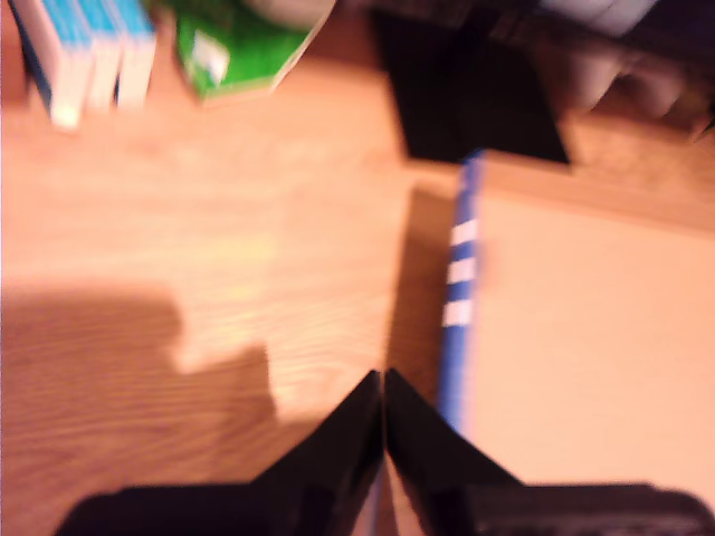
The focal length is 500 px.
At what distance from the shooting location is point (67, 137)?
293 mm

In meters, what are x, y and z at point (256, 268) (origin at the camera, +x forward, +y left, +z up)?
(0.305, 0.068, 0.006)

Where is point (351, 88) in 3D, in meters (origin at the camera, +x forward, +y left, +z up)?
(0.408, 0.015, 0.153)

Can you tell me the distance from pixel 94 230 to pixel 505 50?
0.42 m

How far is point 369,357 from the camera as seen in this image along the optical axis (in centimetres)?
30.9

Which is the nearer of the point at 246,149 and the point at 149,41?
the point at 149,41

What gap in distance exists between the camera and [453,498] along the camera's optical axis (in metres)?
0.06

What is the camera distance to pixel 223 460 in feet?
0.83

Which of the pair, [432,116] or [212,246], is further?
[432,116]

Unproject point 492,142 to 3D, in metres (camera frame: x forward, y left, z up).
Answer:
(0.440, -0.106, 0.118)

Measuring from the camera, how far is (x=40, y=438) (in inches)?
8.90

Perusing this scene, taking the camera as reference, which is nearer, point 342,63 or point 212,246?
point 212,246

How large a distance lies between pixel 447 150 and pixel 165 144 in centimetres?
21.5

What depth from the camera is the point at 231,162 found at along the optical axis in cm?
33.1

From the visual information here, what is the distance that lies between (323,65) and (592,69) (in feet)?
0.94

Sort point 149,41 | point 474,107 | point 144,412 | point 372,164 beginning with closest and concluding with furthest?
point 144,412, point 149,41, point 372,164, point 474,107

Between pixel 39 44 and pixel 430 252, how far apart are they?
265 mm

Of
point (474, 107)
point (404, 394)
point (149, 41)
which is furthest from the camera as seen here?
point (474, 107)

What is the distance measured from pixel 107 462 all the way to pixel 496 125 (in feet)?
1.28

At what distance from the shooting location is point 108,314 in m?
0.26

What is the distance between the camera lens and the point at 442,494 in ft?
0.22

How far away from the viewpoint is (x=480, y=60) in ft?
1.59

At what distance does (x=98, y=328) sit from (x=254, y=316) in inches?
3.08
